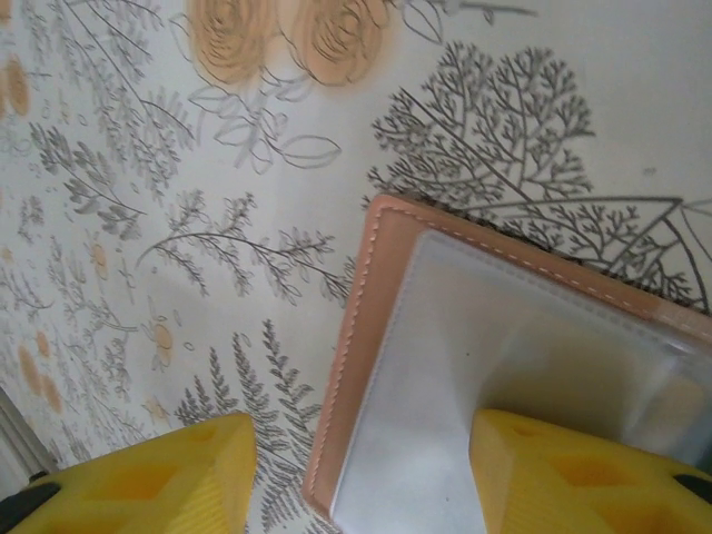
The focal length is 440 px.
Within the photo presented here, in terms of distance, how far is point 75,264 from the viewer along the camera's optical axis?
22.9cm

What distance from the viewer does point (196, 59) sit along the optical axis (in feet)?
0.442

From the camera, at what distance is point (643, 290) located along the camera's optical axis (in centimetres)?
7.6

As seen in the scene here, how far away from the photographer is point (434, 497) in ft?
0.364

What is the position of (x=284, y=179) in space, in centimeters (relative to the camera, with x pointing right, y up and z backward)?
(-2.1, 2.5, -12.3)

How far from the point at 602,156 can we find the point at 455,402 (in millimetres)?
60

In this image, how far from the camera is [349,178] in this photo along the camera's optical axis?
10.9cm

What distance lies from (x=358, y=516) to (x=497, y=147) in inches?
4.43

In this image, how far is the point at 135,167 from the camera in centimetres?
17.1

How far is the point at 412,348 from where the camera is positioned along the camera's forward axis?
10.5 cm

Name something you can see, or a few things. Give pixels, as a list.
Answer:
- glossy clear sleeve (478,346)

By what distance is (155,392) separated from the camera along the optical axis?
203 millimetres

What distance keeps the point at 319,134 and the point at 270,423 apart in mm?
100

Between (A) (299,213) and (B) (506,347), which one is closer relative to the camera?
(B) (506,347)

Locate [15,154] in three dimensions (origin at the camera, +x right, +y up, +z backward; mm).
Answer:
(-198, 65, -247)

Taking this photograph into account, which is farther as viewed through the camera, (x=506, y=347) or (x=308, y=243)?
(x=308, y=243)

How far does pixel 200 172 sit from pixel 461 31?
9.6cm

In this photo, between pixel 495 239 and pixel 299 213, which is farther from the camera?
pixel 299 213
